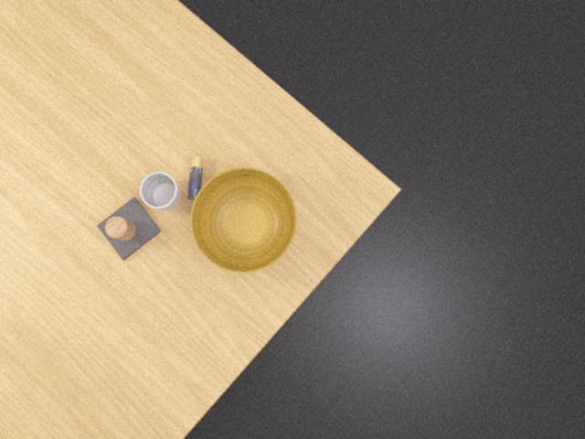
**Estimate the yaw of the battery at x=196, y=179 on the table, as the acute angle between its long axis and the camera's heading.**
8 degrees

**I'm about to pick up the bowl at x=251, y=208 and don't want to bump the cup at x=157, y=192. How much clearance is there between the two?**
1.2 inches

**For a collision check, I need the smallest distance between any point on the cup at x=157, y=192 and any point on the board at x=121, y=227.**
0.7 inches

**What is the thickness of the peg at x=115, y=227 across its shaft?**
1.3 inches

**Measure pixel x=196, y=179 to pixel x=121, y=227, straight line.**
5.6 inches

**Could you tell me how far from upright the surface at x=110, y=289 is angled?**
90 degrees

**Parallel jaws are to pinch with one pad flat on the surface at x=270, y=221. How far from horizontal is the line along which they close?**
80 degrees

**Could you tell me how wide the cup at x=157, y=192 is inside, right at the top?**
2.1 inches

